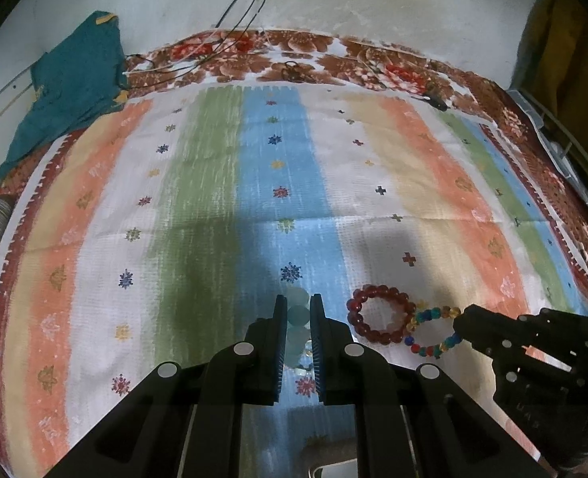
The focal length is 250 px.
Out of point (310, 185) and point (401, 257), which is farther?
point (310, 185)

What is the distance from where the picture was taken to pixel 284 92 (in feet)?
1.559

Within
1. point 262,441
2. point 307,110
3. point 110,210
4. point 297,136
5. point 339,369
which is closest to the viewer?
point 339,369

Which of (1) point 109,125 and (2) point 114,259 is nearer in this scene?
(2) point 114,259

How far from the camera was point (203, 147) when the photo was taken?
352mm

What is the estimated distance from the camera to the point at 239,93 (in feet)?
1.494

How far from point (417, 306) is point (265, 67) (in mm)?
652

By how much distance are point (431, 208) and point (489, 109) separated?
0.764m

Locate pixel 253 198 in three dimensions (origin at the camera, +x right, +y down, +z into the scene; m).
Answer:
(-0.051, -0.051, 0.305)

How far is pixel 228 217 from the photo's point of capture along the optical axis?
0.286 metres

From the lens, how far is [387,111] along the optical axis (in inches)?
18.85

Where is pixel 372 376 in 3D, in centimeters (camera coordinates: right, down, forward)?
(2.4, 4.2, 6.4)

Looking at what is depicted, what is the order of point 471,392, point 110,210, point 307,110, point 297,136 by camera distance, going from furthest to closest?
point 307,110 > point 297,136 > point 110,210 > point 471,392

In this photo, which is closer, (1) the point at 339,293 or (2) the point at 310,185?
(1) the point at 339,293

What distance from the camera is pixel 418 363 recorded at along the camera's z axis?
208 millimetres

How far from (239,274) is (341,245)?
0.385 ft

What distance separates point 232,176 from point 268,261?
139 millimetres

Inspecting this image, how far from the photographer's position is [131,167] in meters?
0.320

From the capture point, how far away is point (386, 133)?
423mm

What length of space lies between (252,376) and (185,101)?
545 millimetres

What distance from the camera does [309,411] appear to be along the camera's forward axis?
0.181 metres

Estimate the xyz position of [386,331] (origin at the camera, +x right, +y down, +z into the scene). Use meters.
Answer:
(0.094, 0.093, 0.226)

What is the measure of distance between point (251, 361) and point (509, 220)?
52.1cm
